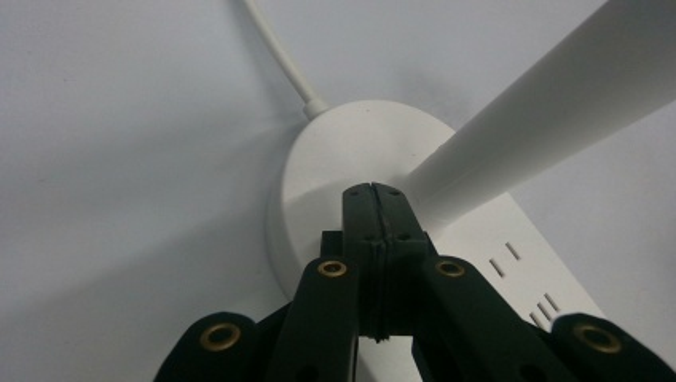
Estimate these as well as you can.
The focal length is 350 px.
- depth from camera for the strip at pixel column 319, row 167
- 121 mm
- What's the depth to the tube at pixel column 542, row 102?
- 71 mm
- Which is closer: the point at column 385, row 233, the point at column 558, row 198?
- The point at column 385, row 233
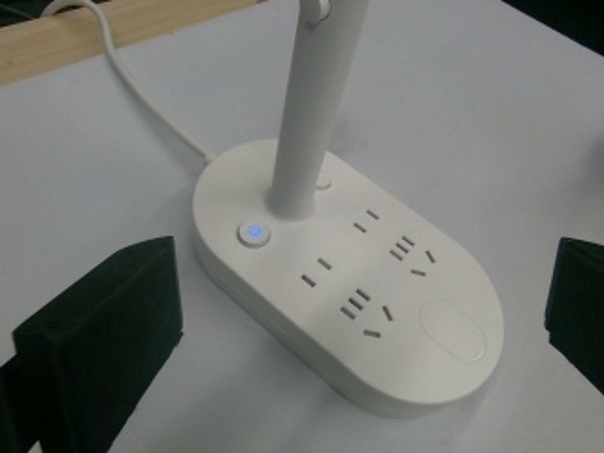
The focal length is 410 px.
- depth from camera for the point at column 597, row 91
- 416 mm
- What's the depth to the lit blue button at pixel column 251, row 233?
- 203 mm
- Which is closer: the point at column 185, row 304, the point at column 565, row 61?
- The point at column 185, row 304
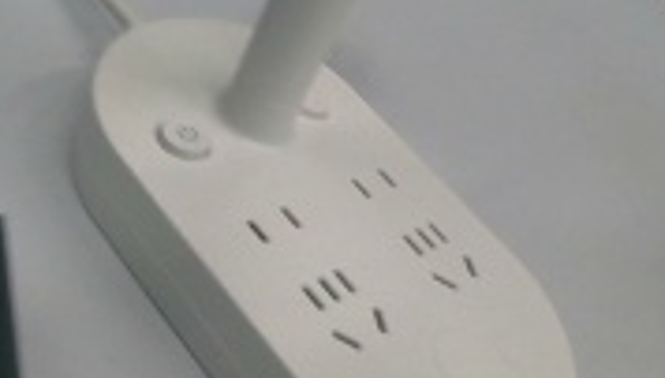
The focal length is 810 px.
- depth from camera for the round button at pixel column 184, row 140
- 228 mm
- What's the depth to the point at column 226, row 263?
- 207 mm
